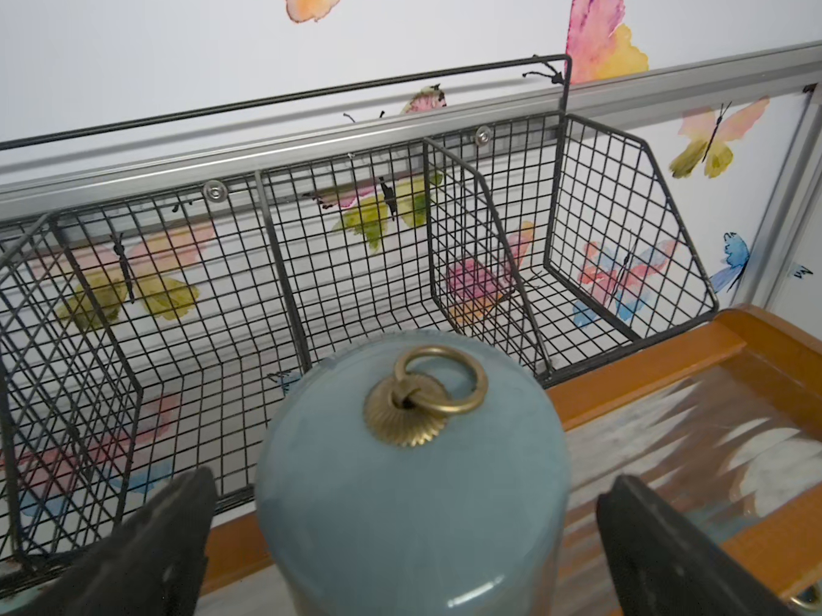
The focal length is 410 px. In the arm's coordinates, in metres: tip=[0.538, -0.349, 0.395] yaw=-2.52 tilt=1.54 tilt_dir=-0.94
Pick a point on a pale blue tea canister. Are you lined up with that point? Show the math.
Pale blue tea canister: at (413, 486)
Going straight down, the gripper lands at: (402, 488)
Offset right in the picture ≈ 0.003 m
Offset up in the picture ≈ -0.002 m
Picture right, in the arm's axes = (cos(yaw), sin(yaw)) = (cos(-2.52), sin(-2.52)) = (-0.813, -0.582)
Picture up, in the arm's axes = (-sin(yaw), cos(yaw)) = (0.582, -0.813)
Move = offset right × picture right + offset up × picture up = 0.003 × (-0.813, -0.582) + (-0.002) × (0.582, -0.813) = (-0.004, 0.000) m
New position = tip + move = (0.538, -0.349) + (-0.004, 0.000) = (0.534, -0.349) m
Length of the move = √((-0.004)² + 0.000²) = 0.004 m
Lined up (within 0.02 m)? 0.004 < 0.02, so yes
